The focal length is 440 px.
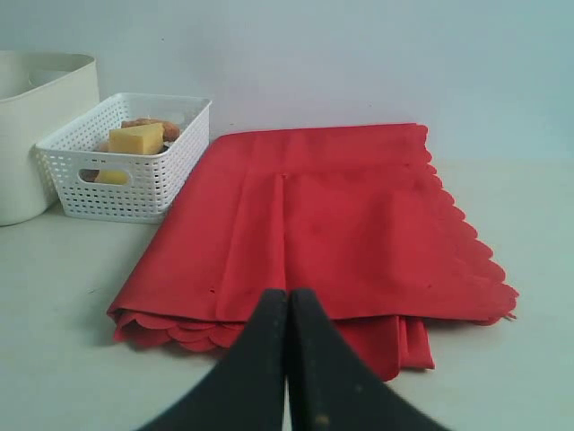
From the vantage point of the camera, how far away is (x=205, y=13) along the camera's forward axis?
0.600m

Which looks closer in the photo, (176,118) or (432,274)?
(432,274)

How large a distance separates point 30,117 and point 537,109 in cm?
64.9

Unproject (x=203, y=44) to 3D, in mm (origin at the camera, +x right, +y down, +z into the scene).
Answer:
(-115, -215, 622)

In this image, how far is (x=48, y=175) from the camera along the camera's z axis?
513 mm

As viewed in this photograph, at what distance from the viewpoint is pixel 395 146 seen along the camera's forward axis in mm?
634

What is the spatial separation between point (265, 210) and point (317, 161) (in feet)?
0.469

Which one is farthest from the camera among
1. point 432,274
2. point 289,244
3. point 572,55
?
point 572,55

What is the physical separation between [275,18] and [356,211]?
0.284 meters

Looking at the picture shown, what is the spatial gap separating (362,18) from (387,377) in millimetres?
452

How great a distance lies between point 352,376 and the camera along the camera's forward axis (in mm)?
76

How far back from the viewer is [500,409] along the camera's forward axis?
0.312 m

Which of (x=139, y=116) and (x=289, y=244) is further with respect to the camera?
(x=139, y=116)

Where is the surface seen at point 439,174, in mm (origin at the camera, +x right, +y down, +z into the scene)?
(218, -33, 631)

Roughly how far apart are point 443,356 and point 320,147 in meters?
0.357

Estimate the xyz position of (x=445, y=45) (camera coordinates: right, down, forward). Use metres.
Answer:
(0.215, -0.205, 0.599)

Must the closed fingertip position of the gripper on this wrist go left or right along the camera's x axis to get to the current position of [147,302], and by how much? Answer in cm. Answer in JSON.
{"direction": "left", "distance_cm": 11.5}

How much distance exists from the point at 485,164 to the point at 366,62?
0.236m

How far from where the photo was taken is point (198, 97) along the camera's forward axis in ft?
2.132

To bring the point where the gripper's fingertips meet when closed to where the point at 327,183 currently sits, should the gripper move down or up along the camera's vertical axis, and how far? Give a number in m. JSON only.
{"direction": "up", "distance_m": 0.053}

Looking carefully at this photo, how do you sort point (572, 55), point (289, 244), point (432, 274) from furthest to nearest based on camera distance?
point (572, 55), point (289, 244), point (432, 274)

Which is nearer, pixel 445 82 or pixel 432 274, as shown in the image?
pixel 432 274

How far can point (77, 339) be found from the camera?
1.173ft

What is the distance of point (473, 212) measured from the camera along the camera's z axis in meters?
0.543

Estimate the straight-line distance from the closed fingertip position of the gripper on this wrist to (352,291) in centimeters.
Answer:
28.2

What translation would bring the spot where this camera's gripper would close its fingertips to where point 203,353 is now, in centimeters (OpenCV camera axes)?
(-6.6, 8.7, 22.7)

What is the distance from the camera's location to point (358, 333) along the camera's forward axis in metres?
0.363
